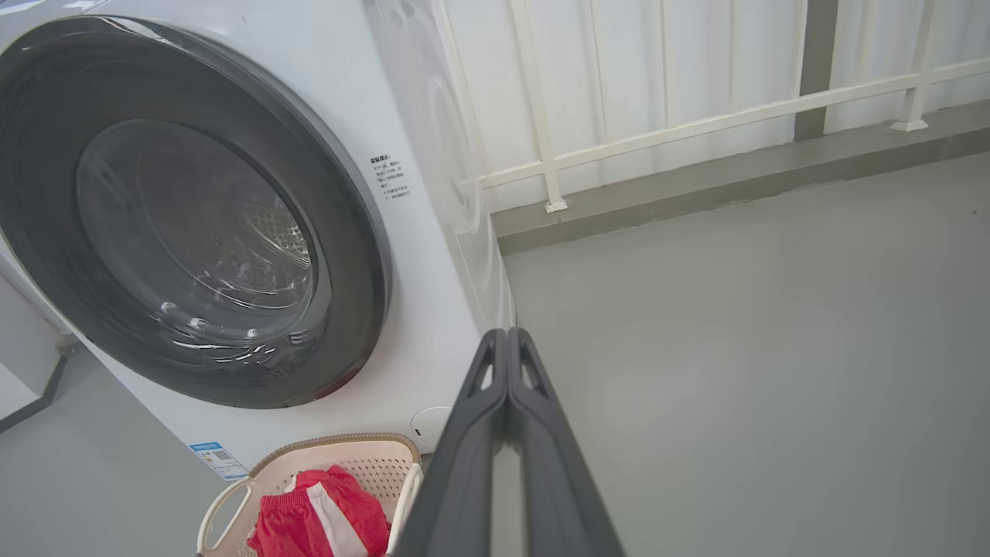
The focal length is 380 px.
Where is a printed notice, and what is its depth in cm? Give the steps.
Location: (390, 175)
Edge pixels: (383, 154), (396, 198)
Size in pixels = sqrt((396 - 383)^2 + (198 - 154)^2) = 46 px
True size ≈ 4.6 cm
Distance from the camera = focal length * true size / size in pixels = 380 * 4.6 / 46 = 38.0 cm
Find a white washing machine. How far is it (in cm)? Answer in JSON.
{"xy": [245, 223], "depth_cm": 48.6}
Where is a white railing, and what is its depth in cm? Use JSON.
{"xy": [799, 103], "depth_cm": 118.4}
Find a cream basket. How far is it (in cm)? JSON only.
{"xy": [376, 455], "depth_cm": 58.0}
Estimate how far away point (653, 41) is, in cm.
113.4
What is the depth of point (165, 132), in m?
0.407
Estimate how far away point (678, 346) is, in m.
0.740
